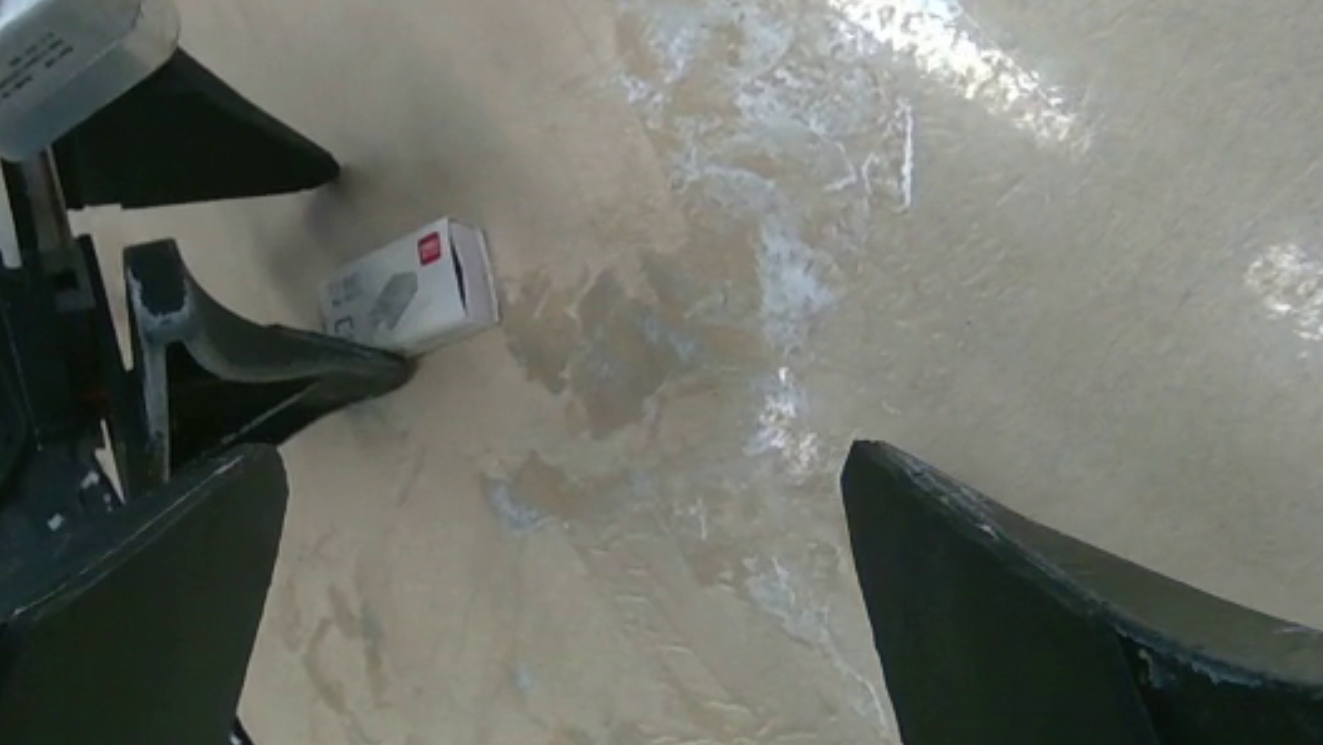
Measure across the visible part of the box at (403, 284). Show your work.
Actual size ≈ 3.3 cm
Edge pixels: (388, 246), (429, 349)
Size in pixels = √((429 - 388)² + (349 - 246)²) = 111 px
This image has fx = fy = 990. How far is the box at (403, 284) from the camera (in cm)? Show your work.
Depth = focal length · actual size / size in pixels = 990 · 3.3 / 111 = 29.4 cm
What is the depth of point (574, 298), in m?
0.272
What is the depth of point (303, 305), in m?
0.337
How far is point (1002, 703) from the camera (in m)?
0.096
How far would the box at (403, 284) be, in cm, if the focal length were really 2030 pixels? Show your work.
Depth = focal length · actual size / size in pixels = 2030 · 3.3 / 111 = 60.4 cm
